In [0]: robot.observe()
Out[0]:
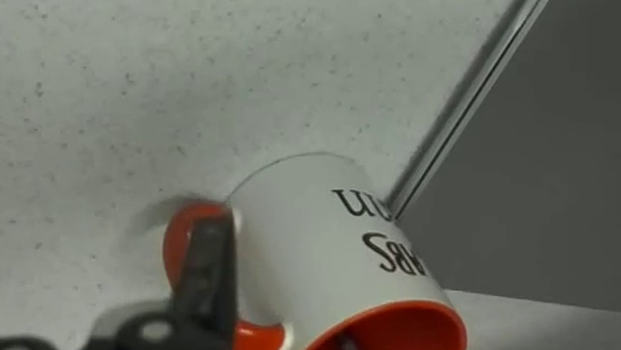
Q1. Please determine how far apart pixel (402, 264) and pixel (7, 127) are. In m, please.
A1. Somewhere around 0.164m.

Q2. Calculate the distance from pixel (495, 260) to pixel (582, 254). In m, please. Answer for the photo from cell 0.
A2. I get 0.061m.

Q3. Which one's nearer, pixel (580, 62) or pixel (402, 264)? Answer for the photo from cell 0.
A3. Pixel (402, 264) is closer to the camera.

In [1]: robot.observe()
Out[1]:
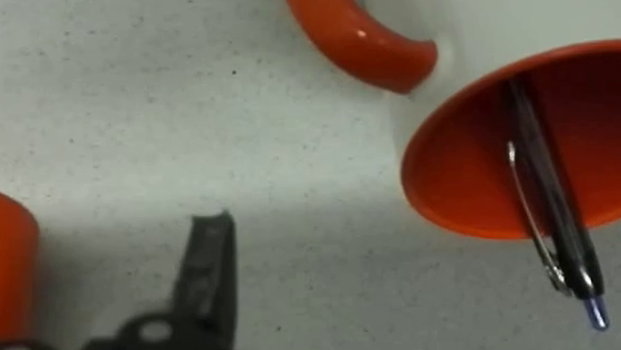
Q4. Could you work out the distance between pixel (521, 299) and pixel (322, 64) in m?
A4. Somewhere around 0.180m.

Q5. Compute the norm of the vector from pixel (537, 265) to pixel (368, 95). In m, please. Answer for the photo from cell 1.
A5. Around 0.154m.

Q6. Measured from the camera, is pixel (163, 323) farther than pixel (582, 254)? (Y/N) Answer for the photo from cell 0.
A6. N

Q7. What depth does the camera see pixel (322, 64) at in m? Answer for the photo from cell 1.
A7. I'd estimate 0.316m.

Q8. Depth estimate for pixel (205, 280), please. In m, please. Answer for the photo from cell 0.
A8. Around 0.132m.

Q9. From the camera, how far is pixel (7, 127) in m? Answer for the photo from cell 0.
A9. The depth is 0.312m.

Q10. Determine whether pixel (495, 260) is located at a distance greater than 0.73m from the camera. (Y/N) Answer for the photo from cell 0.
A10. N

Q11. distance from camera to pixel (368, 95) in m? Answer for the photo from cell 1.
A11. About 0.334m from the camera.

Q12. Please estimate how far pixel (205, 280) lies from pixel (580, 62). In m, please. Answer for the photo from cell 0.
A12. Best guess: 0.292m.

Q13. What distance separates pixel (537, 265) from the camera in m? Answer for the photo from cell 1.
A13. Its depth is about 0.427m.

